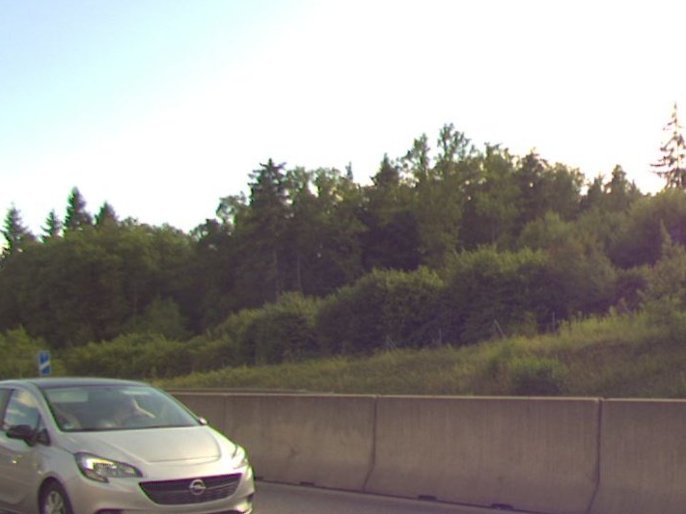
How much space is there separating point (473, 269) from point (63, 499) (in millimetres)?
45972

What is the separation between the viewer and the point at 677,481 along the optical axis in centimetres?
835

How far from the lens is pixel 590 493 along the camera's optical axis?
909 centimetres

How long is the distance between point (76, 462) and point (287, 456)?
4.88 metres

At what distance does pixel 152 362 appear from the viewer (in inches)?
3104

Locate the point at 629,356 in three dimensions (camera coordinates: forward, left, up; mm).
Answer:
(35622, -10924, -3627)

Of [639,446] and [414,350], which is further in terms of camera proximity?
[414,350]

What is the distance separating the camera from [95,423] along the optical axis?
10501 mm

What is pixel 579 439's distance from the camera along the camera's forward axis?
9.35 m

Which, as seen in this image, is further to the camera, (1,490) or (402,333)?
(402,333)

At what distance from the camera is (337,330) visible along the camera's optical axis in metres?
59.9

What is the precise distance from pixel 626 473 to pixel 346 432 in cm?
433

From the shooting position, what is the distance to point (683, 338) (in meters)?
34.3

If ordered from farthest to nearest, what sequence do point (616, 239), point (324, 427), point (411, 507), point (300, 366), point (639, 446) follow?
point (616, 239), point (300, 366), point (324, 427), point (411, 507), point (639, 446)

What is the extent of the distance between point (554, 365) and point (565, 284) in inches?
538

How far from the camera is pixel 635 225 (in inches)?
2596

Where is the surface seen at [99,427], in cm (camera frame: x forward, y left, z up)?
(919, 213, -151)

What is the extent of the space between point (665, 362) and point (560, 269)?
16.8m

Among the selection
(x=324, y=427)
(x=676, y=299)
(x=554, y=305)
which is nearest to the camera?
(x=324, y=427)

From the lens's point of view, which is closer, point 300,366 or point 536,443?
point 536,443

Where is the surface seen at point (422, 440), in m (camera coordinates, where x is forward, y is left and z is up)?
(11.15, -0.91, -2.07)

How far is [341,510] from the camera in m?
10.3

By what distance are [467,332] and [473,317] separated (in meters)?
0.87
